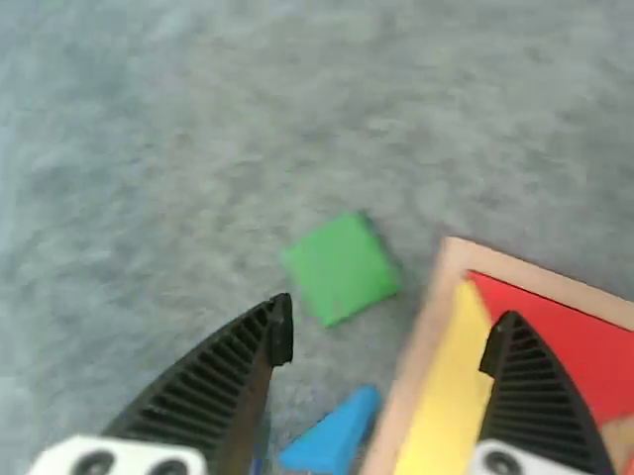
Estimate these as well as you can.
Measure the desk @ x=150, y=120 to point x=154, y=406, straight line. I need it in mm. Roughly is fine.
172 millimetres

How far away from the viewer does the desk @ x=150, y=120 sit? I need it in mm. Roughly is fine.
224 millimetres

i need the depth for point x=154, y=406
I need it in mm. Roughly is fine.
85 millimetres

I need to know: is point x=178, y=410 nearer the camera than point x=201, y=333 is?
Yes

what is distance between point x=345, y=64 and point x=372, y=374
I need it in mm. Roughly is fine.
144 millimetres

If I'm looking through this camera, how far away is point x=372, y=374? I need it in mm. Roughly is fine.
199 millimetres

Depth to point x=345, y=64, please. I need it in mm. Roughly is fine.
215 millimetres

